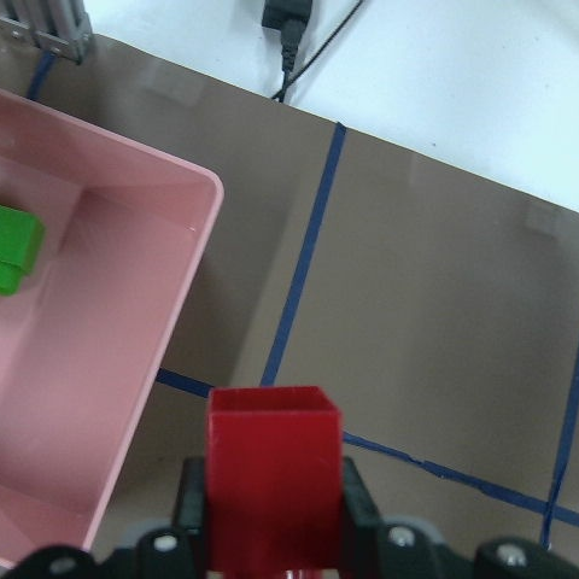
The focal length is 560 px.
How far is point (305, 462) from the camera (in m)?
0.135
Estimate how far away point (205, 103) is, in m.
0.449
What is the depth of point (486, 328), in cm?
44.2
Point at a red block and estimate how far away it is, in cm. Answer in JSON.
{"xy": [273, 477], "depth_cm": 13.5}
